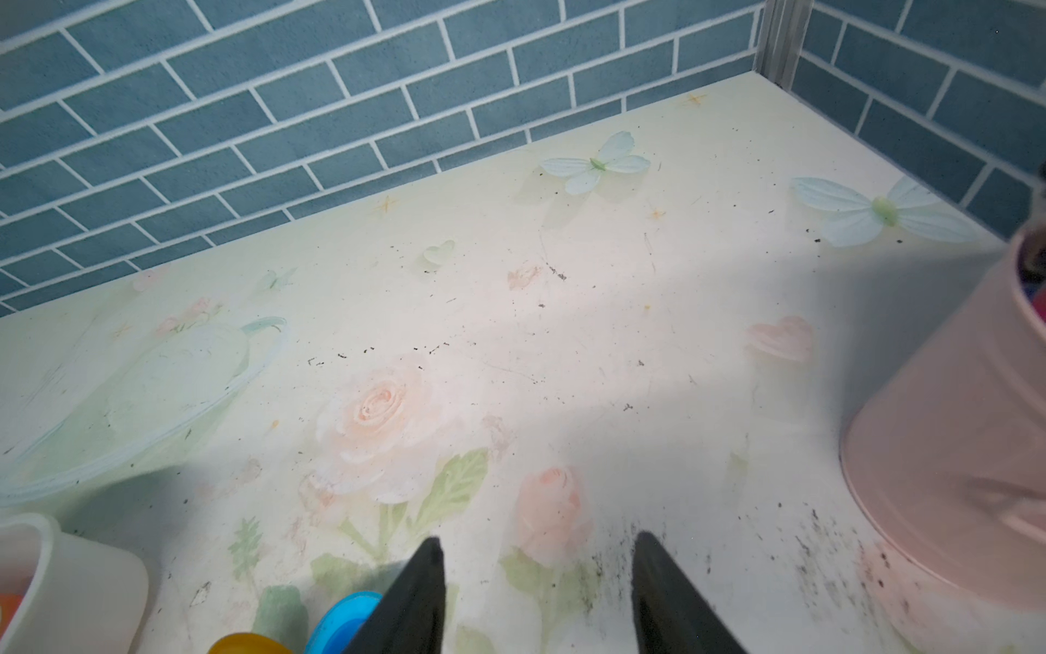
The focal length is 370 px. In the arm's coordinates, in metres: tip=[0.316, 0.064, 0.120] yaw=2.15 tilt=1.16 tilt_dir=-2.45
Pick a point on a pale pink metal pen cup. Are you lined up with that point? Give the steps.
Pale pink metal pen cup: at (942, 455)
Going straight down, the gripper lands at: (587, 601)
Offset right in the picture ≈ 0.138 m
Offset up in the picture ≈ 0.033 m
Picture right, in the arm's axes = (cos(yaw), sin(yaw)) = (cos(2.15), sin(2.15)) = (-0.547, 0.837)
Picture up, in the arm's axes = (-sin(yaw), cos(yaw)) = (-0.837, -0.547)
Move = offset right × picture right + offset up × picture up = 0.138 × (-0.547, 0.837) + 0.033 × (-0.837, -0.547) = (-0.103, 0.097) m
Goal = tip + move = (0.316, 0.064) + (-0.103, 0.097) = (0.213, 0.161) m
Distance to move = √((-0.103)² + 0.097²) = 0.141 m
Lined up (within 0.02 m)? 0.141 ≥ 0.02, so no
